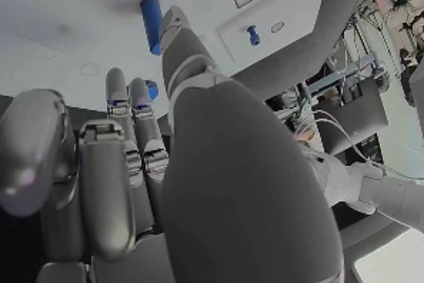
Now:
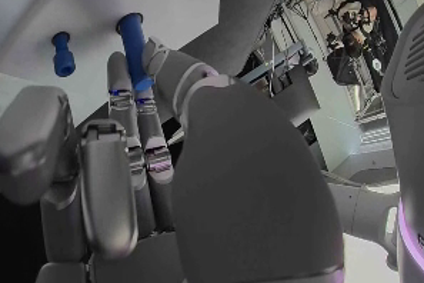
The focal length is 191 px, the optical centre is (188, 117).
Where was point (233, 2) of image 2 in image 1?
[323, 19]
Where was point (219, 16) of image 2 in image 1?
[313, 27]
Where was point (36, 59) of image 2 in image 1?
[235, 34]
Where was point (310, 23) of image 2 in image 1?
[384, 36]
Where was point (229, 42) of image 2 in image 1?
[315, 45]
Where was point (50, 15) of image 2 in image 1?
[254, 15]
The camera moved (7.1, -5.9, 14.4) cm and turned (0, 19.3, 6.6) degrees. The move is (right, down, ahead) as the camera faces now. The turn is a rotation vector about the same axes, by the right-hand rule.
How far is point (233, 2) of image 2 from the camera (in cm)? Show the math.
In image 1: (323, 19)
Lens distortion: too large to triangulate
Depth by eye: about 21.3 cm
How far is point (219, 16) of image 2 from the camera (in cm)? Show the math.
In image 1: (313, 27)
Lens distortion: too large to triangulate
Depth by eye: about 22.5 cm
